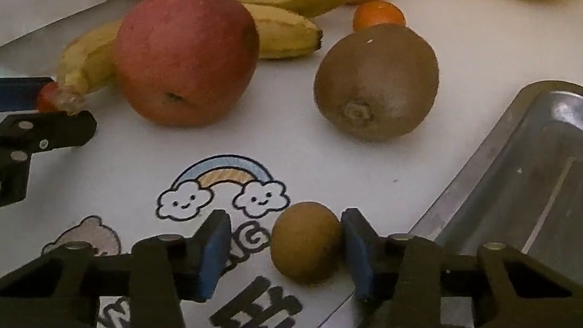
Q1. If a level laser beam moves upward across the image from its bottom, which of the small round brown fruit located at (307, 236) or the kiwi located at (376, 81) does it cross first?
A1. The small round brown fruit

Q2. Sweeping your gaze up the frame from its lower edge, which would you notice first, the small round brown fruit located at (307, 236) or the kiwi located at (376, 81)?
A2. The small round brown fruit

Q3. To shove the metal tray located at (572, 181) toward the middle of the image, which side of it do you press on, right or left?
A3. Right

